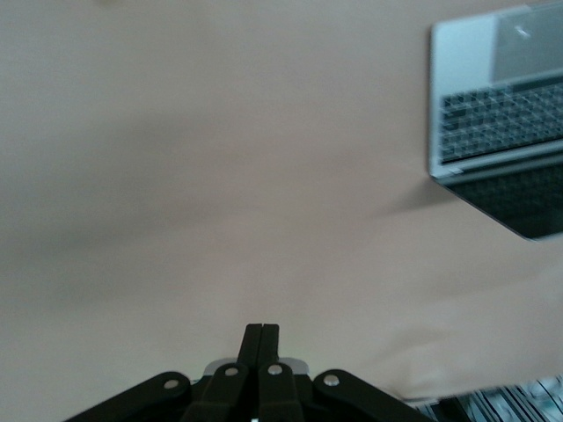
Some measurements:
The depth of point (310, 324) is 632 mm.
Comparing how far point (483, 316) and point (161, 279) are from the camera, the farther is point (483, 316).
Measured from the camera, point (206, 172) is 482 mm away.
